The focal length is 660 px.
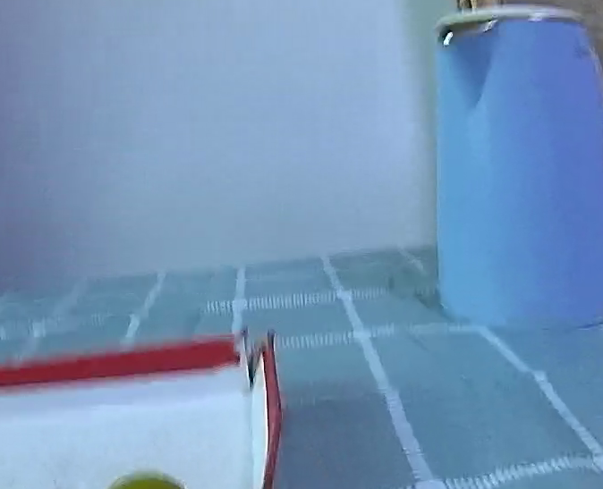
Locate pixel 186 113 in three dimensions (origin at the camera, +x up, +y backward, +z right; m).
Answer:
(0.242, -1.193, -0.200)

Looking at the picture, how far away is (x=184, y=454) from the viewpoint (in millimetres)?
316

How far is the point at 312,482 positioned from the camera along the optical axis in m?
0.286

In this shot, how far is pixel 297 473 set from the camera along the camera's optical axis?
0.971 ft

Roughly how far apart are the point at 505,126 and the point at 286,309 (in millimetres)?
234

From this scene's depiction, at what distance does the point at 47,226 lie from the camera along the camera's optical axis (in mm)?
1289

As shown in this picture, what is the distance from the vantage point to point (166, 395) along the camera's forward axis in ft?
1.232

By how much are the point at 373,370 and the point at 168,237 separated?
35.01 inches

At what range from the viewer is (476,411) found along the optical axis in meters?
0.342

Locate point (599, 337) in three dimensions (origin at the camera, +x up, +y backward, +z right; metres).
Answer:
(-0.055, -0.434, 0.210)

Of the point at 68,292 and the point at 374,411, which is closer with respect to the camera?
the point at 374,411

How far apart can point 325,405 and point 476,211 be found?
0.650 feet

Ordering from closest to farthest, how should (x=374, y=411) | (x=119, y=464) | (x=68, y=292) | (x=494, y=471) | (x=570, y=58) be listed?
1. (x=494, y=471)
2. (x=119, y=464)
3. (x=374, y=411)
4. (x=570, y=58)
5. (x=68, y=292)

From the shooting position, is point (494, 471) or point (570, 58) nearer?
point (494, 471)

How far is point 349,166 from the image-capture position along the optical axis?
1.156 metres

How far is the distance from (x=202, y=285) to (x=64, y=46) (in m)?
0.779

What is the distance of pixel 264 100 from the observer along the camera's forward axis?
1164mm

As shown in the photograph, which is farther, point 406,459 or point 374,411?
point 374,411

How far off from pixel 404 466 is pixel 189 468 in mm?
102

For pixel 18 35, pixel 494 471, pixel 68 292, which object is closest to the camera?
pixel 494 471

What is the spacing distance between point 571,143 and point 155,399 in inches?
13.08

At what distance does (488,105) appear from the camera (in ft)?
1.496

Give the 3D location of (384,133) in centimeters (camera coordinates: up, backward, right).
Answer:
(19.1, -113.3, 14.3)
